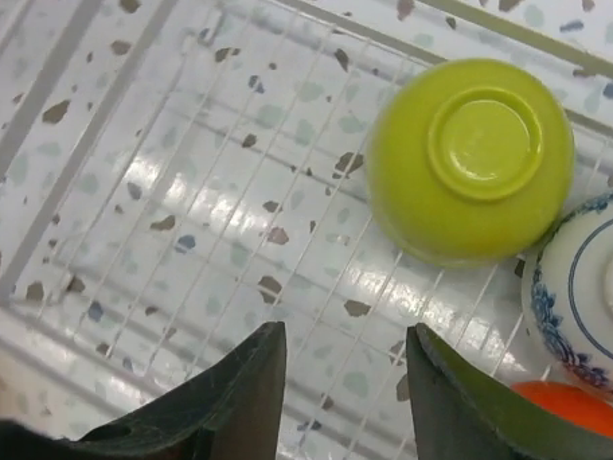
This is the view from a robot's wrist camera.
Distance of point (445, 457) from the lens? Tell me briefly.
3.6 inches or so.
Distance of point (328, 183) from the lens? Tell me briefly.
14.7 inches or so.
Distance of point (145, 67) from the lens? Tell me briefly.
16.5 inches or so.
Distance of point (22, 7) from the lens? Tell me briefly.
17.7 inches or so.
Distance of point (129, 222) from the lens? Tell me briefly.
15.6 inches or so.
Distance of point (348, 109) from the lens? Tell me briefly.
15.1 inches or so.
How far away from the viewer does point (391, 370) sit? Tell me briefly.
The depth is 13.4 inches.
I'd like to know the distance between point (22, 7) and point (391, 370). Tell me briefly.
About 15.9 inches.
